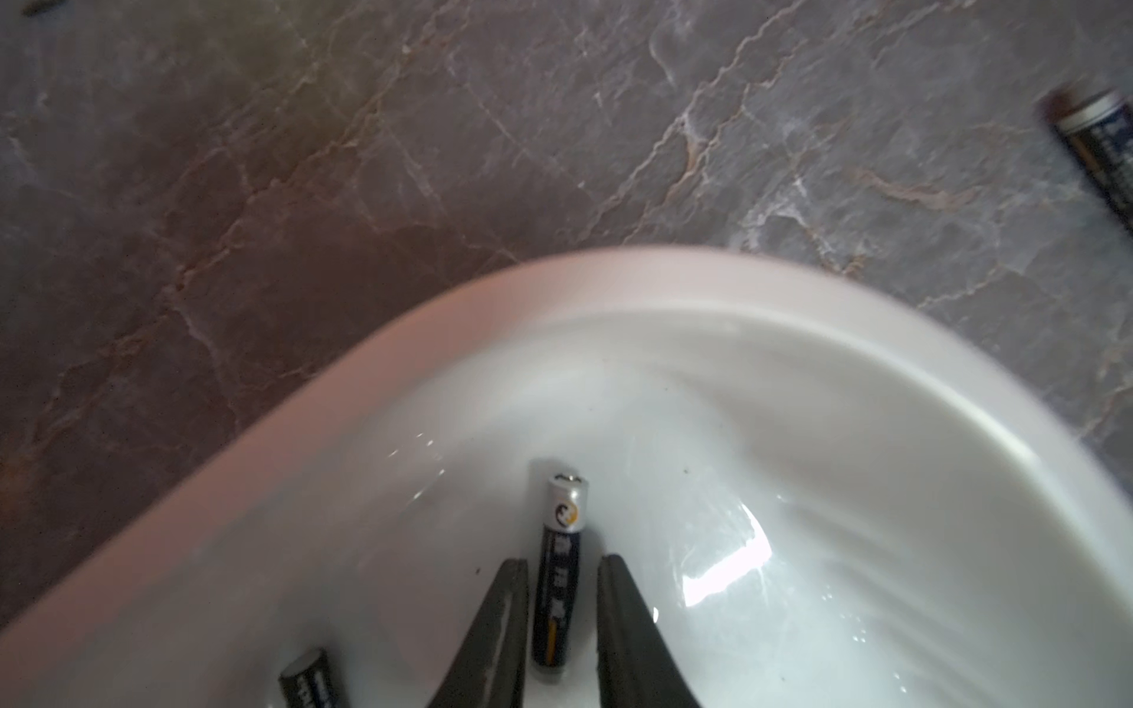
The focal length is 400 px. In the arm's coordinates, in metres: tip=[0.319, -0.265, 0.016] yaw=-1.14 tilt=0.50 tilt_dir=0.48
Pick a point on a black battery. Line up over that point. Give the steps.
Black battery: pixel (564, 527)
Where the gripper would land: (562, 574)
Gap right in the image ~ 0.000 m
Gap up in the image ~ 0.010 m
Image right, in the arm's axes = (cos(yaw), sin(yaw)) = (cos(-1.14), sin(-1.14)) = (0.418, -0.909)
Image up, in the arm's axes = (-sin(yaw), cos(yaw)) = (0.909, 0.418)
Move = gap right * image right + gap up * image up = 0.000 * (0.418, -0.909) + 0.010 * (0.909, 0.418) = (0.009, 0.004) m
Goal = tip + move = (0.319, -0.265) + (0.009, 0.004) = (0.328, -0.261) m
Distance to move = sqrt(0.009**2 + 0.004**2) = 0.010 m
Lined up before moving (within 0.02 m)? 0.010 < 0.02, so yes
